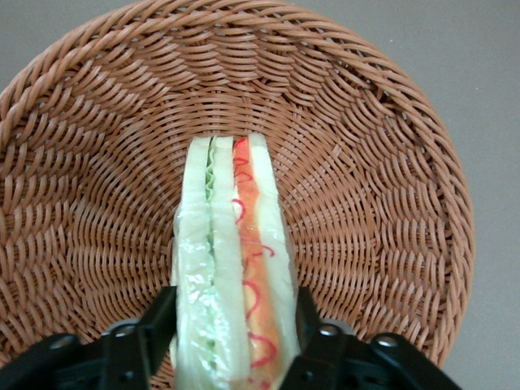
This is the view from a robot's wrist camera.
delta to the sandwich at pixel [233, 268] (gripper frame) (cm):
left 0.0; up 2.7; back 2.4
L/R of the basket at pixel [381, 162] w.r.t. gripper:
right
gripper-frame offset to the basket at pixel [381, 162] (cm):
right 9.1; up 6.8; forward 5.6
